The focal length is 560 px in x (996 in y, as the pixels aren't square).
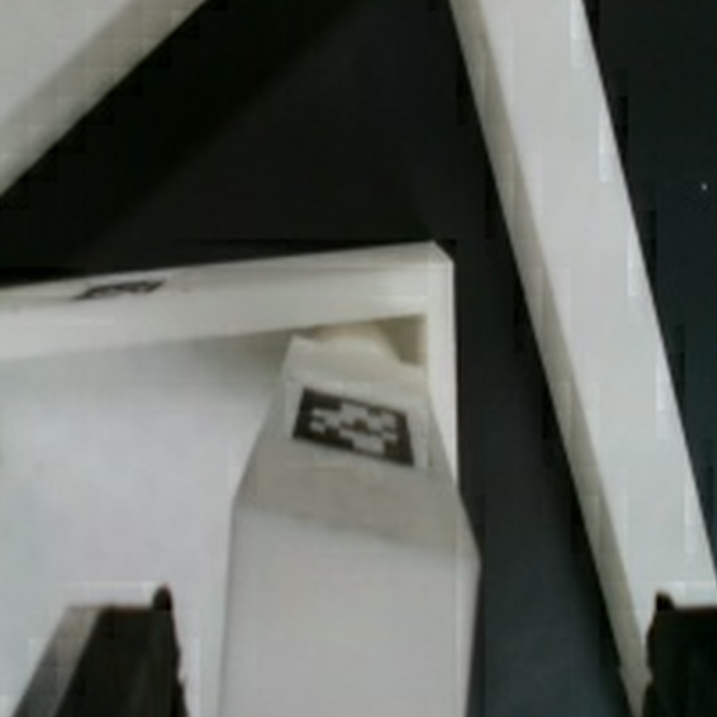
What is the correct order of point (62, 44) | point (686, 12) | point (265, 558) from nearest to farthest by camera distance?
point (265, 558) → point (62, 44) → point (686, 12)

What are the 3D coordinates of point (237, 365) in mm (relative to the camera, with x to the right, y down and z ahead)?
(-34, 1, 158)

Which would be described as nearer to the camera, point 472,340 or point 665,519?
point 665,519

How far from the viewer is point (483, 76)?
13.6 centimetres

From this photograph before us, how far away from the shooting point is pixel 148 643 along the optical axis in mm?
74

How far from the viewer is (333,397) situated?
0.102 meters

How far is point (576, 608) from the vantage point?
169 millimetres

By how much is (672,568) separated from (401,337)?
0.074 meters

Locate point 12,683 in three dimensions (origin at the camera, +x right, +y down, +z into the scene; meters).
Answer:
(-0.101, 0.053, 0.169)

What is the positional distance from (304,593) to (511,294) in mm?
107

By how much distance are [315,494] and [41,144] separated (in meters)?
0.115

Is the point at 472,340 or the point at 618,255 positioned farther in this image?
the point at 472,340

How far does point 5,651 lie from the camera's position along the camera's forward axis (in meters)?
0.168

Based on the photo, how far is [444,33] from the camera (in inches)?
5.92

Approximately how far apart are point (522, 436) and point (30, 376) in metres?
0.138

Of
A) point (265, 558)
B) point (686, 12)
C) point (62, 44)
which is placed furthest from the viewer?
point (686, 12)

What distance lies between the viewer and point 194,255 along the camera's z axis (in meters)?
0.157

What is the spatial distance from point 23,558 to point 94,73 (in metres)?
0.082

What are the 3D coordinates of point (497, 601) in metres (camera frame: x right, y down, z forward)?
(0.042, 0.041, 0.168)

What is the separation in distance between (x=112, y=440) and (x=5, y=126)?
5.3 cm

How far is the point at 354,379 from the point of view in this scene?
4.41 inches

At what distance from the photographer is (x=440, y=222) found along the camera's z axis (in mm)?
156

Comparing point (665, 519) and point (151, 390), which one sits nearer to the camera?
point (665, 519)
